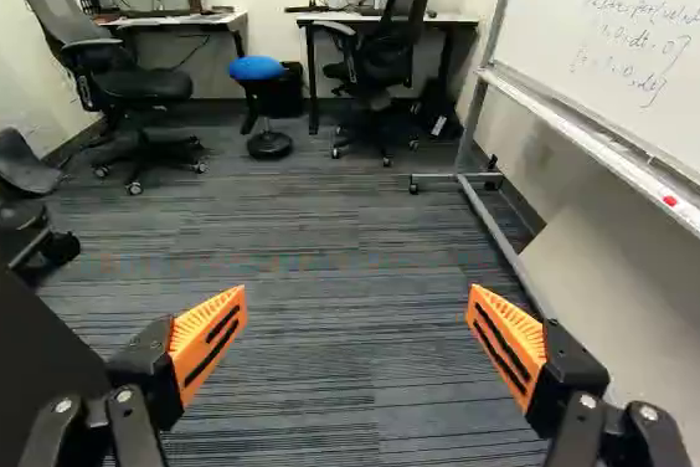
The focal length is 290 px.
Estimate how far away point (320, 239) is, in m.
1.45
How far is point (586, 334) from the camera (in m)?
0.96
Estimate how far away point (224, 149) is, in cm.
213.7
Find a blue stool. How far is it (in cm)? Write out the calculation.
Pixel: (260, 76)
Endpoints: (257, 57), (263, 158)
Span in the image = sqrt((263 - 257)**2 + (158 - 57)**2) = 101 px
True span ~ 60.0 cm
Distance from the camera = focal length * true span / span in the image = 290 * 60.0 / 101 = 172.3 cm
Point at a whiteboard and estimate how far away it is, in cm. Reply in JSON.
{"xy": [618, 24], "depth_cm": 70.0}
